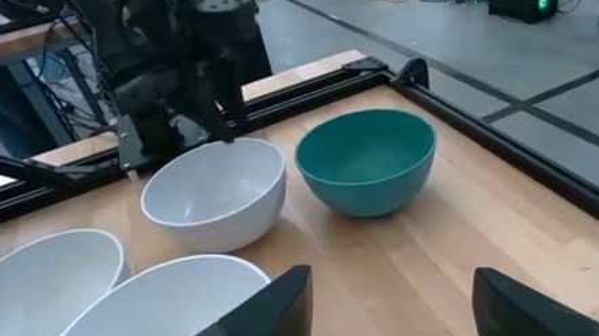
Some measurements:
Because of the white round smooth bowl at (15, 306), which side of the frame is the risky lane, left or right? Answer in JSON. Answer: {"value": "left"}
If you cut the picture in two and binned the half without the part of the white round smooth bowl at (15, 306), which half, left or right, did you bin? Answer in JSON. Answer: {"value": "right"}
